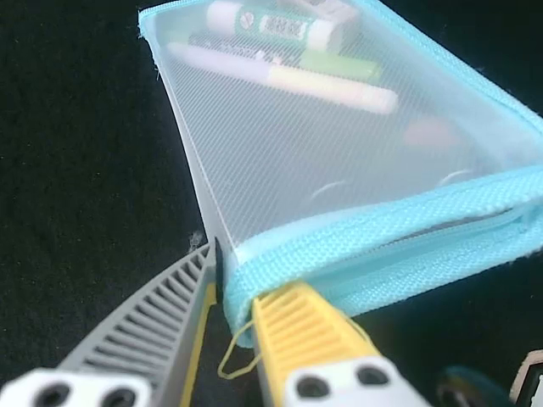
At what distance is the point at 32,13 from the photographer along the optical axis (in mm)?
261

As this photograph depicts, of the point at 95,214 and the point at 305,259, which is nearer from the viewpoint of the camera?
the point at 305,259

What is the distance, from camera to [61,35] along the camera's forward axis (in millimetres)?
260

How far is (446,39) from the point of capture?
0.848 ft

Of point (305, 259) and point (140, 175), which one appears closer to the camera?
point (305, 259)

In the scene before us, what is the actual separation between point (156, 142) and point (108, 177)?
4.0 cm

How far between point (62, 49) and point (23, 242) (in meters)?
0.133

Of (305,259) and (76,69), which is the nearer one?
(305,259)

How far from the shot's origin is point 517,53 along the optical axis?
25.7 centimetres

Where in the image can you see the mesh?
(339, 162)

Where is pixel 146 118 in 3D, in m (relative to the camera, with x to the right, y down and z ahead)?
(-0.077, -0.053, 0.259)

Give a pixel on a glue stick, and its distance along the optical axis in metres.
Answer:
(271, 24), 0.242 metres

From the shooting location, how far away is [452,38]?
258mm

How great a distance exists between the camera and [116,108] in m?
0.259

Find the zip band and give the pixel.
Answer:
[390, 242]

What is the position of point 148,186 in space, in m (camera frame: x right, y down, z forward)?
(-0.077, -0.008, 0.260)

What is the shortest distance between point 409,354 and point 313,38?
0.704 ft

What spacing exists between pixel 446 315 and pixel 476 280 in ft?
0.100

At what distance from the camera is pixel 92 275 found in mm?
259

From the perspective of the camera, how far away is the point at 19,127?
26.1cm
